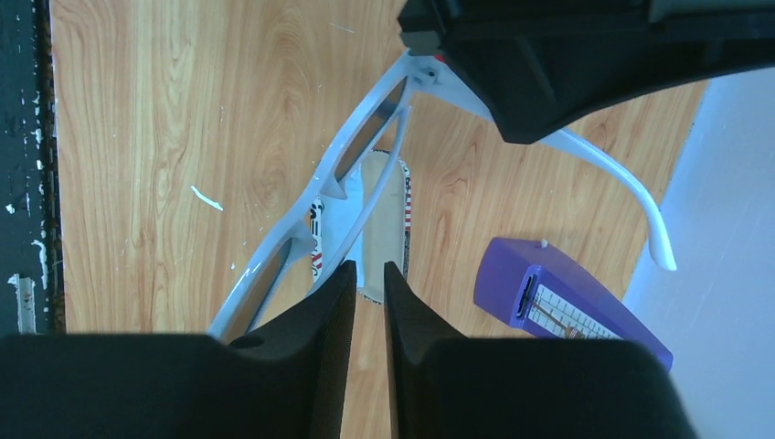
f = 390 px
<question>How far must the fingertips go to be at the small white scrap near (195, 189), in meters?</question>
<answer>It's 0.263 m.</answer>
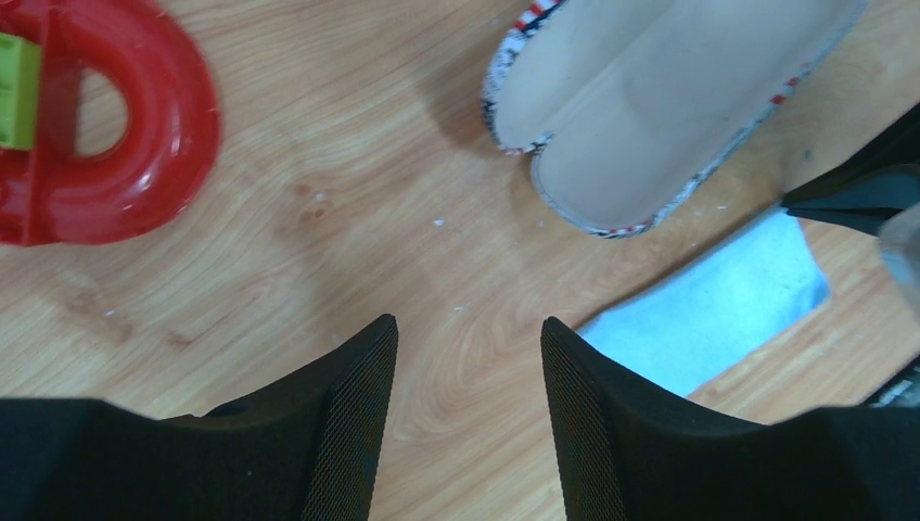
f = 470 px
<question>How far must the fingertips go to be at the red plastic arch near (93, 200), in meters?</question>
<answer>It's 0.136 m.</answer>
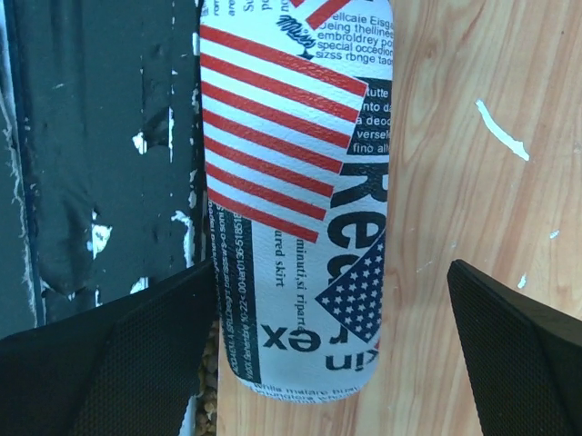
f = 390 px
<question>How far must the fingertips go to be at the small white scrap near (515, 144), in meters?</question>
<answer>It's 0.091 m.</answer>
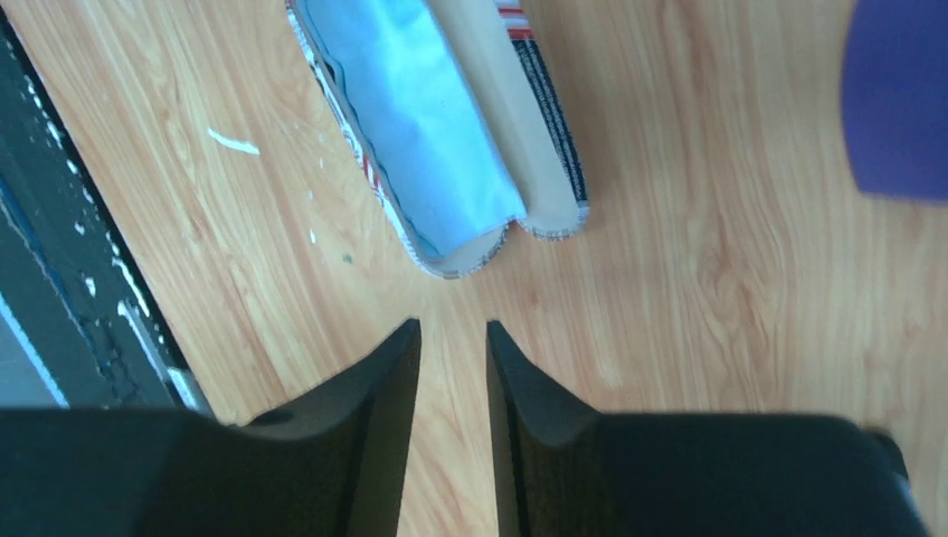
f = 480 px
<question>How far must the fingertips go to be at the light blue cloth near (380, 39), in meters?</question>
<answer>It's 0.157 m.</answer>
